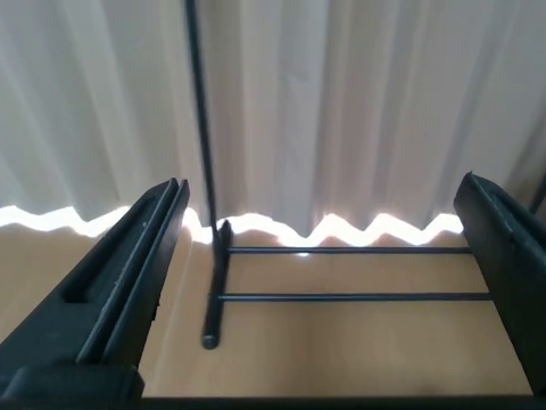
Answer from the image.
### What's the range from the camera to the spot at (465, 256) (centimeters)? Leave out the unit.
103.0

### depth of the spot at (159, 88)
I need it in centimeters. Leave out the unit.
88.2

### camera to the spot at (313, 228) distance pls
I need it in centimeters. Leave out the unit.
106.4

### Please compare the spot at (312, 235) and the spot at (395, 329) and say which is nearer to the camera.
spot at (395, 329)

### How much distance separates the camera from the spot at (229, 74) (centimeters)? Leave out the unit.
85.4

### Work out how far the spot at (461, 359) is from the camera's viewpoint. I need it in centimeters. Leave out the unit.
80.3

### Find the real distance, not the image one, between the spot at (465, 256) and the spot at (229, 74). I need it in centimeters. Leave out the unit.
81.0

